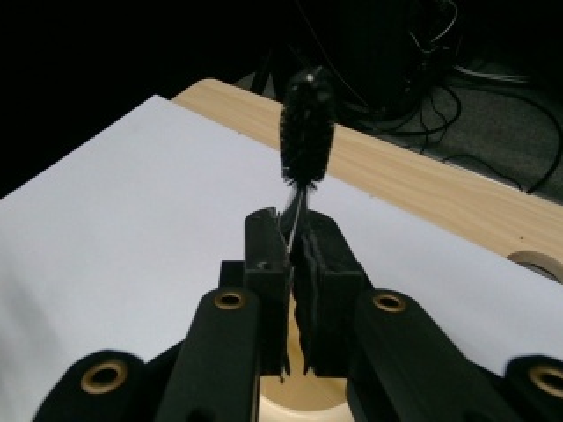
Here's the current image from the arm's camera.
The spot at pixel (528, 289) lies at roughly 0.31 metres from the camera.
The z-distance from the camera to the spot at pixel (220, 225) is 0.40 metres.
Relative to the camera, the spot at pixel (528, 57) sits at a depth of 1.48 metres.
